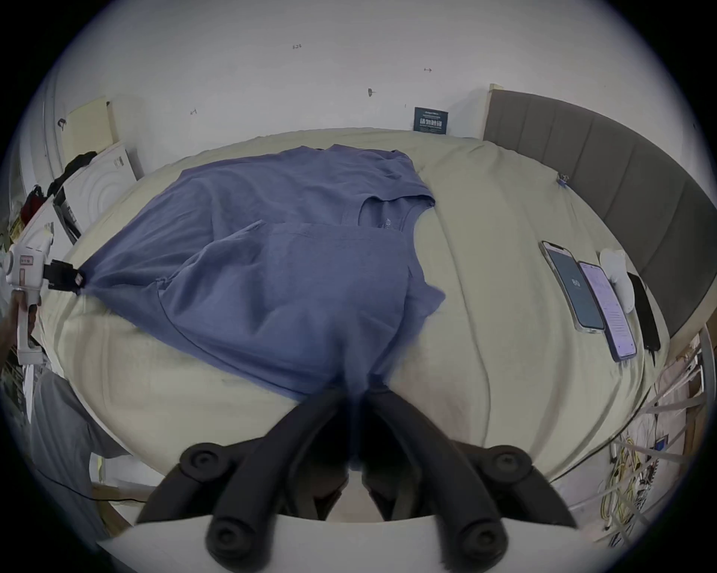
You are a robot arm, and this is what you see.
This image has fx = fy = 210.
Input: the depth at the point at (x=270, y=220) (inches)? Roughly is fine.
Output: Roughly 9 inches from the viewpoint.
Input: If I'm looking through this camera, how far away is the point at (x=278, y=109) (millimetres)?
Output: Estimated at 771 millimetres.
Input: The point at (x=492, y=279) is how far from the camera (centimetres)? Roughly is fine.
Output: Depth: 19 centimetres.
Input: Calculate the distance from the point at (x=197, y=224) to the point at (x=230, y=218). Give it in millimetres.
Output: Best guess: 60 millimetres.
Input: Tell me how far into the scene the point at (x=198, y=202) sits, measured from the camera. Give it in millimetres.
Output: Looks like 287 millimetres.
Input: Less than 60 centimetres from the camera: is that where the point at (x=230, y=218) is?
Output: yes
